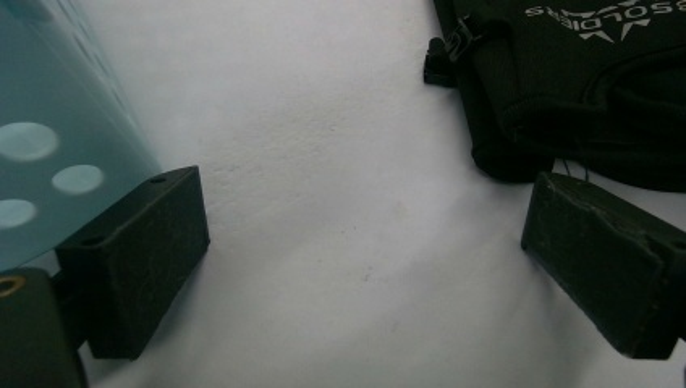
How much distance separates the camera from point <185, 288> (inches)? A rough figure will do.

Somewhere near 4 in.

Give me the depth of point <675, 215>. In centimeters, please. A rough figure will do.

About 10 cm from the camera.

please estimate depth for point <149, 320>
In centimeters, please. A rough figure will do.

7 cm from the camera.

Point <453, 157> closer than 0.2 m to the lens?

yes

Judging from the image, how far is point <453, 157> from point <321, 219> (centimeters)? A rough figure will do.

Roughly 5 cm.

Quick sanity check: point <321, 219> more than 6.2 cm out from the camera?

yes

